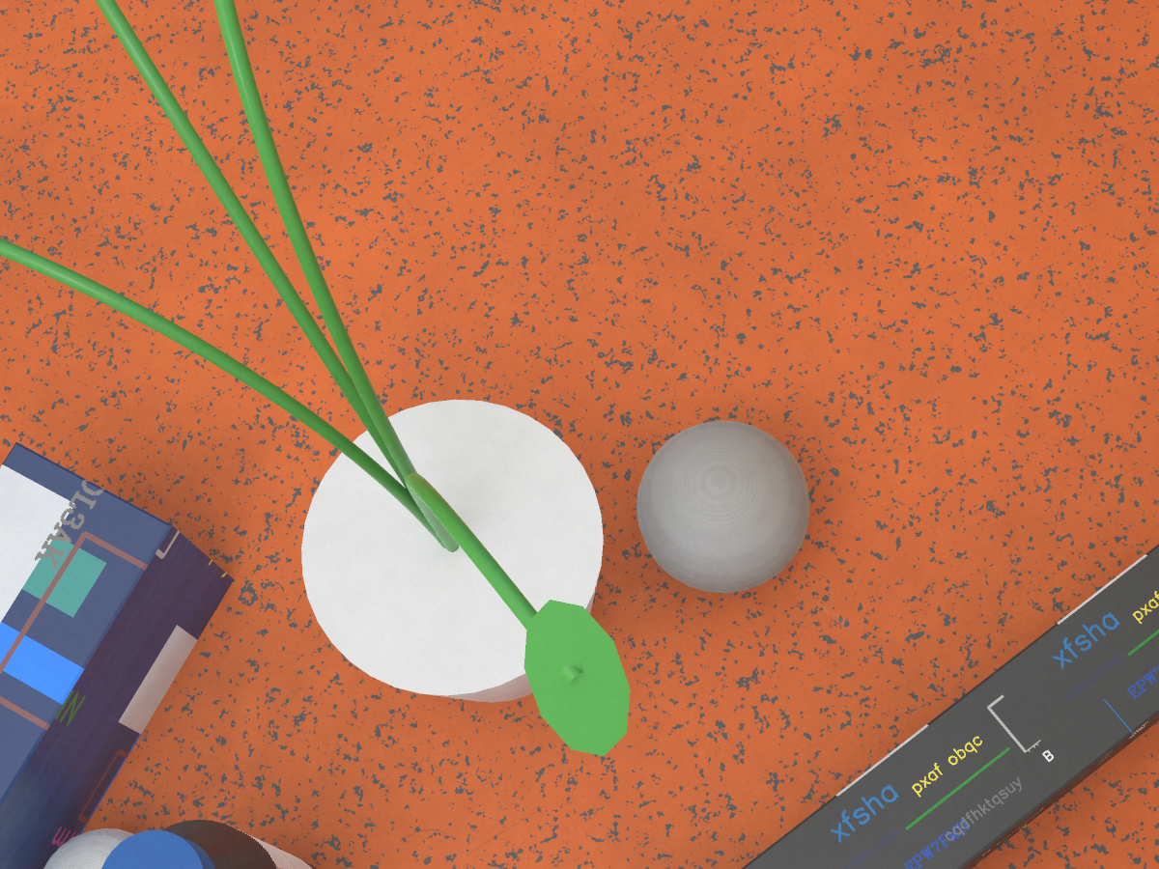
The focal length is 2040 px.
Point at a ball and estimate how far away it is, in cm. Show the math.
Location: (722, 507)
Endpoints: (710, 422), (736, 591)
Span in the image = √((736 - 710)² + (591 - 422)²) = 171 px
Physical span ≈ 5.5 cm
Depth = focal length × physical span / span in the image = 2040 × 5.5 / 171 = 65.6 cm
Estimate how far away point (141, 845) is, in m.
0.556
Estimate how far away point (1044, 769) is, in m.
0.621
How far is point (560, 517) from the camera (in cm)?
61.8
